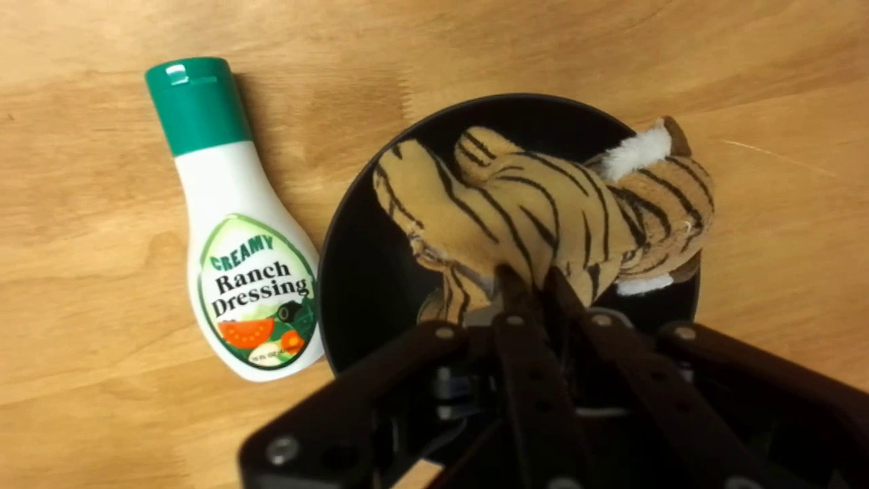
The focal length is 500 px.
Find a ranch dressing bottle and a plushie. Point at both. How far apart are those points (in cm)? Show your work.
Ranch dressing bottle: pixel (231, 197), depth ≈ 22.0 cm
Plushie: pixel (543, 197), depth ≈ 17.1 cm
Difference across the image ≈ 12.7 cm
Depth difference = 22.0 − 17.1 = 4.9 cm
Total distance = √(difference across the image² + depth difference²) = √(12.7² + 4.9²) = 13.6 cm
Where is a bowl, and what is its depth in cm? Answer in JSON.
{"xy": [370, 291], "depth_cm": 24.5}
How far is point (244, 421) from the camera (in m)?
0.279
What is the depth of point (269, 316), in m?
0.227
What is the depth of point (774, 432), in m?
0.102
